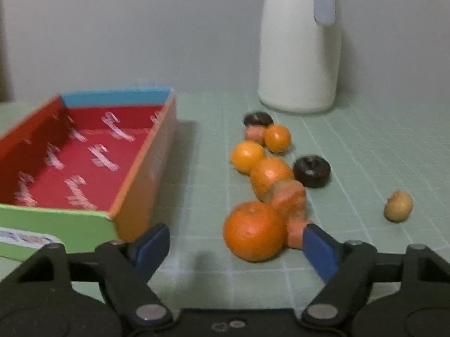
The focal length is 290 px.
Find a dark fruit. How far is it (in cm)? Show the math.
Position in the image: (311, 172)
Edges: (311, 155), (311, 188)
Size in the image = 188 - 155 = 33 px
Real size ≈ 3.2 cm
Distance = focal length × real size / size in the image = 290 × 3.2 / 33 = 28.1 cm
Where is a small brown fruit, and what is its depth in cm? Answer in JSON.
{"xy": [397, 206], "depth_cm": 21.6}
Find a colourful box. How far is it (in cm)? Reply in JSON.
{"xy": [61, 168], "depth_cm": 27.8}
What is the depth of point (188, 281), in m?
0.176
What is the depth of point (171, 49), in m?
0.528
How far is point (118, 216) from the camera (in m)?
0.147
